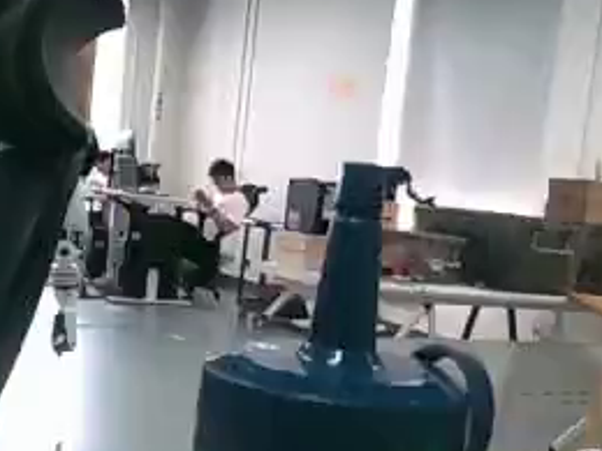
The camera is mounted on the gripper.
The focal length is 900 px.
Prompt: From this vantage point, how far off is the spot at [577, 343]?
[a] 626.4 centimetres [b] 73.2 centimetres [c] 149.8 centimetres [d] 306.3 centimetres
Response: d

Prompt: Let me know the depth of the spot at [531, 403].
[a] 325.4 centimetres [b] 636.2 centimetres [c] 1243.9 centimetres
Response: a

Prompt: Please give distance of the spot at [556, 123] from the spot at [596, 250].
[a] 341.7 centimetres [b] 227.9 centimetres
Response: b

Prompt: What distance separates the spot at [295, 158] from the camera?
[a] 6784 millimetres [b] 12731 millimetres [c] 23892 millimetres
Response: a

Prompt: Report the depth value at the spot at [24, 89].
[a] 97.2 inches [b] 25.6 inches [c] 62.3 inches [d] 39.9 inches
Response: d

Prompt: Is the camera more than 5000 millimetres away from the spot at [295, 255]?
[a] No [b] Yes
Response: a

